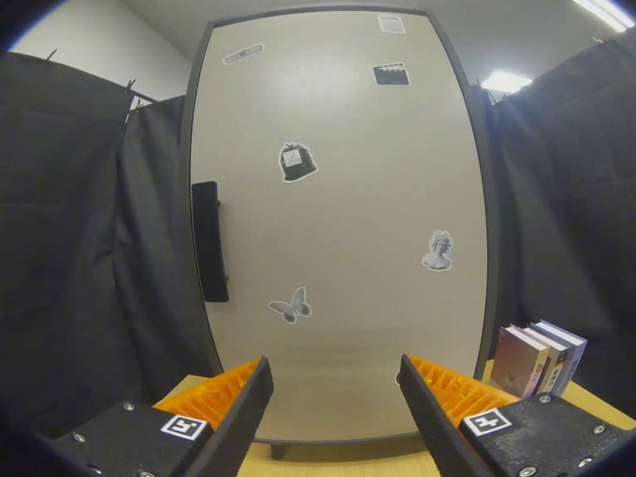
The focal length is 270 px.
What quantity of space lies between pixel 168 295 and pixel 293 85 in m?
1.141

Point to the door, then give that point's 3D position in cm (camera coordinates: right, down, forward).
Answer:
(349, 181), at (3.3, -7.1, 29.2)

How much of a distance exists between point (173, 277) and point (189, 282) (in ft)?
3.092

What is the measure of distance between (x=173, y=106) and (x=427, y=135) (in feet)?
5.027

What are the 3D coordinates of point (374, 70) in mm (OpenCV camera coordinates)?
(65, -240, 277)

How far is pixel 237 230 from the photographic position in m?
0.308

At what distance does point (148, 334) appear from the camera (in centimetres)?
102.3

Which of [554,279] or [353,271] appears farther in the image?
[554,279]

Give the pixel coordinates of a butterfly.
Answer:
(291, 309)

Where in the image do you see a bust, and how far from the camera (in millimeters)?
(436,251), 290 millimeters

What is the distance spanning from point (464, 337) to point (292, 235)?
263mm

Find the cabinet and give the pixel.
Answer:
[340, 223]

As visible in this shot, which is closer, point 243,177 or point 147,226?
point 243,177

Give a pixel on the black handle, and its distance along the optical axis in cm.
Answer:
(210,241), 30.1 cm

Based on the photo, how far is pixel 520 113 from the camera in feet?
2.253

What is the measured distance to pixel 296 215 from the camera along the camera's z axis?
30.1 centimetres

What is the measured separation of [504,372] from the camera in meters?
0.447

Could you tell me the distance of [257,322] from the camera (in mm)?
316

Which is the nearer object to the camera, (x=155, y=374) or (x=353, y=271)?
(x=353, y=271)

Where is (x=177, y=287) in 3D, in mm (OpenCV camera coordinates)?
(-635, 249, 1102)

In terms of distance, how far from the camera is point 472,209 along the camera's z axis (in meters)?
0.281

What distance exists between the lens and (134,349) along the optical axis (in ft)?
3.199
